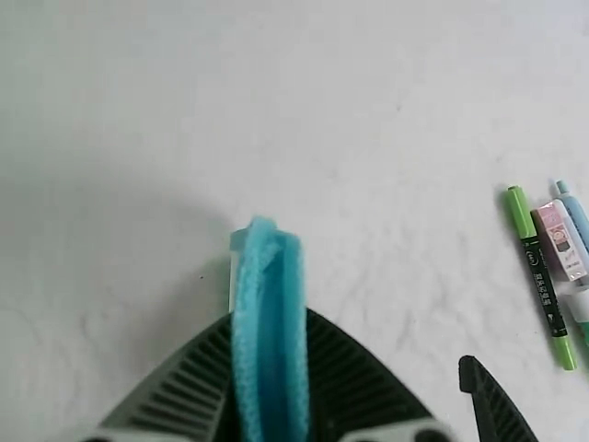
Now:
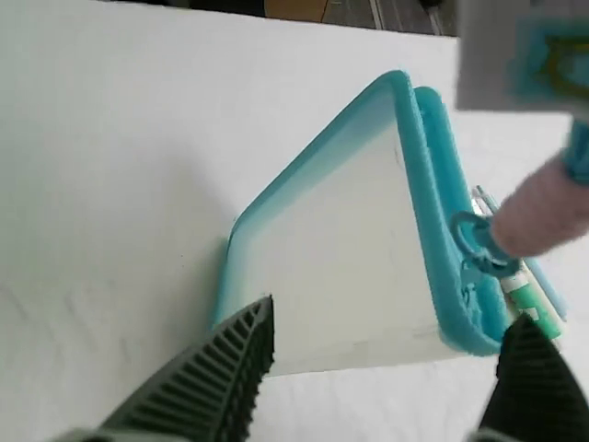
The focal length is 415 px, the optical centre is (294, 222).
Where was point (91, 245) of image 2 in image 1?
[98, 245]
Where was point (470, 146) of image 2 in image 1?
[558, 123]
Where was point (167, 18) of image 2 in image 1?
out of view
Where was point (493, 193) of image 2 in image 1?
[577, 189]
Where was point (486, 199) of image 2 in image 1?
[568, 199]
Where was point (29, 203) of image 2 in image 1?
[26, 193]
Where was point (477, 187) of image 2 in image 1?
[558, 181]
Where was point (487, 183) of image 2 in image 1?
[571, 175]
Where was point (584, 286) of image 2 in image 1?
out of view
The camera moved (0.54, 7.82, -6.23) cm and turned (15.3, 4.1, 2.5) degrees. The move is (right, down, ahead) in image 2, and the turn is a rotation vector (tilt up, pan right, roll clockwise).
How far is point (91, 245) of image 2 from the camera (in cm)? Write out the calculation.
Match in image 1: (98, 245)
Lens distortion: small
Corrected for the turn = (98, 245) rotated by (-15.3, -4.1, -2.5) degrees = (52, 374)
Disparity in y = 374 - 245 = 129 px
Pixels from centre = 374 - 222 = 152 px
Depth = (focal length * move down - pixels from centre * move ahead) / disparity = (415 * 7.82 - 152 * (-6.23)) / 129 = (3245.3 - (-946.96)) / 129 = 4192.26 / 129 = 32.5 cm
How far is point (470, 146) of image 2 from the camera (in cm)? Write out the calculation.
Match in image 1: (558, 123)
Lens distortion: small
Corrected for the turn = (558, 123) rotated by (-15.3, -4.1, -2.5) degrees = (509, 227)
Disparity in y = 227 - 146 = 81 px
Pixels from centre = 227 - 222 = 5 px
Depth = (focal length * move down - pixels from centre * move ahead) / disparity = (415 * 7.82 - 5 * (-6.23)) / 81 = (3245.3 - (-31.15)) / 81 = 3276.45 / 81 = 40.4 cm
